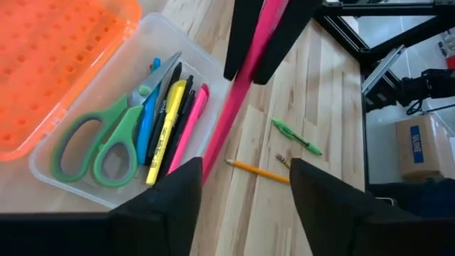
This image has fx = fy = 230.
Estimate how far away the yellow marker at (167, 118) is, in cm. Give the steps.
Physical size ≈ 13.3 cm
Opposite edges: (148, 184), (179, 80)
Size in pixels = sqrt((179 - 148)^2 + (184 - 80)^2) = 109 px
Depth = focal length * physical size / size in pixels = 230 * 13.3 / 109 = 28.1 cm
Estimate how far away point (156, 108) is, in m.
0.279
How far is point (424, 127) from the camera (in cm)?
278.2
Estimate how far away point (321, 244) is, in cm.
7.9
